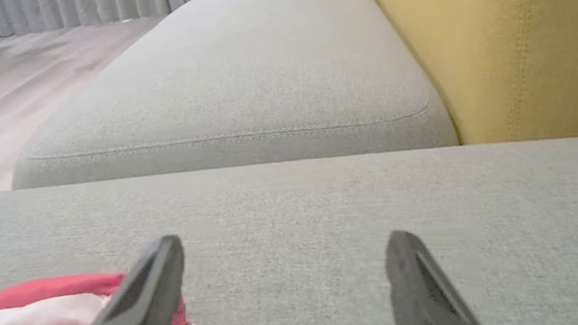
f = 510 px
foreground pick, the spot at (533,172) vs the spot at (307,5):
the spot at (533,172)
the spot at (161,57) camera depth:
835mm
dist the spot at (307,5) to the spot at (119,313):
1055mm
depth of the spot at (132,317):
84mm
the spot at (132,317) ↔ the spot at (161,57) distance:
797mm
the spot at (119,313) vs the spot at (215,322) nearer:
the spot at (119,313)
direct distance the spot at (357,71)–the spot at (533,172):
357mm
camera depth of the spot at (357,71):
669mm
